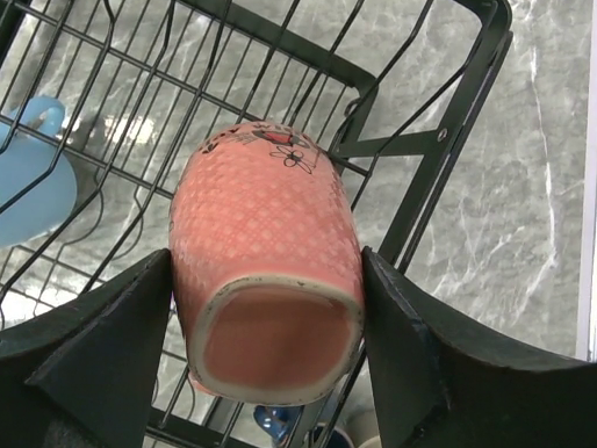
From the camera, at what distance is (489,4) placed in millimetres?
174

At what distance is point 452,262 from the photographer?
44.3cm

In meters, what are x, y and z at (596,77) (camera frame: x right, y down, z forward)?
(0.287, -0.142, 0.442)

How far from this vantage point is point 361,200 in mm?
424

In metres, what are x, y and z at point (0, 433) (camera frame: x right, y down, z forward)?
(-0.040, 0.028, 0.060)

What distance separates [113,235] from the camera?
39.6cm

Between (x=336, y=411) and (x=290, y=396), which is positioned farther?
(x=336, y=411)

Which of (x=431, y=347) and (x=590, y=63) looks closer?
(x=431, y=347)

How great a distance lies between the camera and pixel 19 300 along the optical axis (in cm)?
39.0

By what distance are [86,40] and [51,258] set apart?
25.2cm

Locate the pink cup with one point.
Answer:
[266, 266]

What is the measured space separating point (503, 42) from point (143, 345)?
0.161m

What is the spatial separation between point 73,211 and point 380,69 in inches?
11.74

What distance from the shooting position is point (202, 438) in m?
0.178

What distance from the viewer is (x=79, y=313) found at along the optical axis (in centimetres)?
9.0

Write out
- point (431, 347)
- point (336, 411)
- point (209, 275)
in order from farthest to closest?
point (336, 411), point (209, 275), point (431, 347)

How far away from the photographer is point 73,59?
37.3cm

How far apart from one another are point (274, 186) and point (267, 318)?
37 mm

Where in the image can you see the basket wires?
[446,138]
